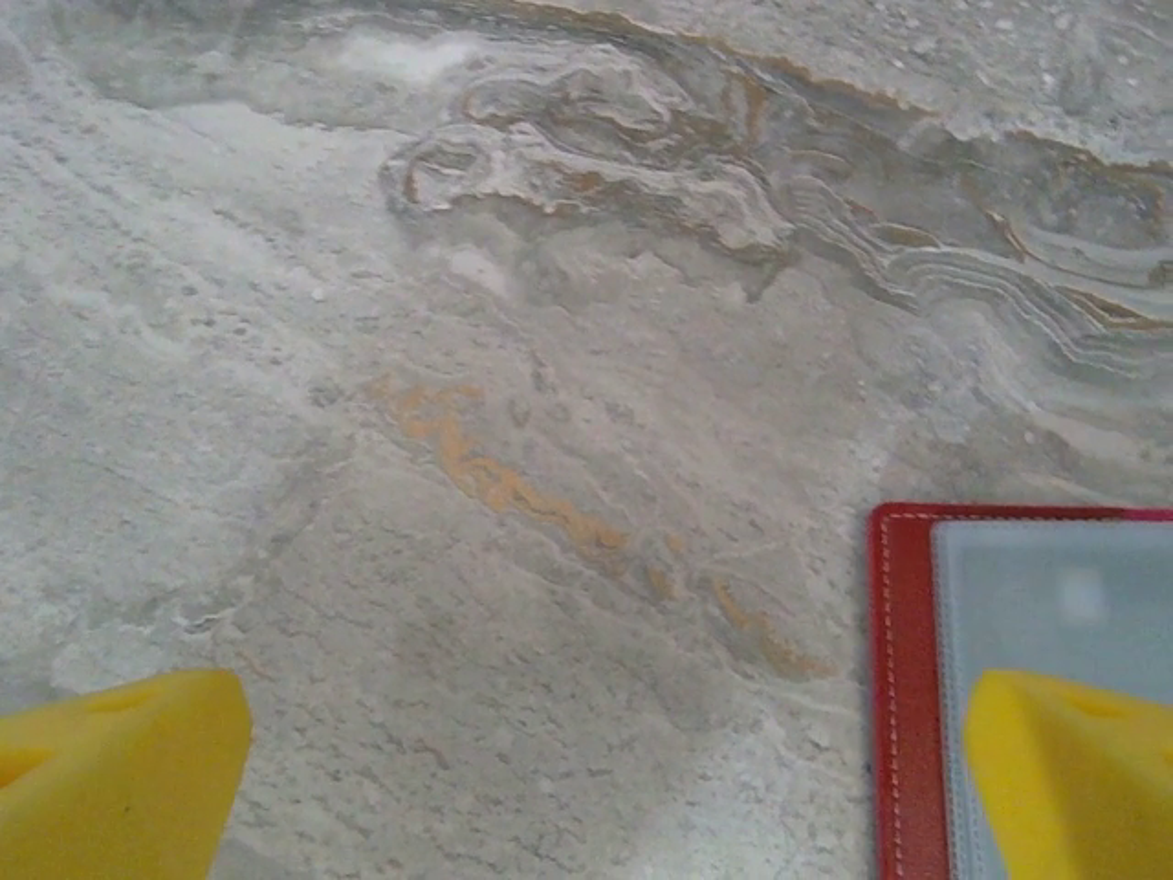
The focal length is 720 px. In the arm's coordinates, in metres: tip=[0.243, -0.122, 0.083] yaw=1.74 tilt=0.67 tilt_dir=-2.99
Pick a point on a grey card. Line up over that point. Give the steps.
Grey card: at (1069, 600)
Where the gripper would land: (600, 667)
Offset right in the image ≈ 0.106 m
Offset up in the image ≈ 0.014 m
Image right, in the arm's axes = (cos(yaw), sin(yaw)) = (cos(1.74), sin(1.74)) = (-0.168, 0.986)
Image up, in the arm's axes = (-sin(yaw), cos(yaw)) = (-0.986, -0.168)
Move = offset right × image right + offset up × image up = 0.106 × (-0.168, 0.986) + 0.014 × (-0.986, -0.168) = (-0.032, 0.102) m
Target = tip + move = (0.243, -0.122) + (-0.032, 0.102) = (0.211, -0.020) m
Length of the move = √((-0.032)² + 0.102²) = 0.107 m
Already lined up (within 0.02 m)? 0.107 ≥ 0.02, so no
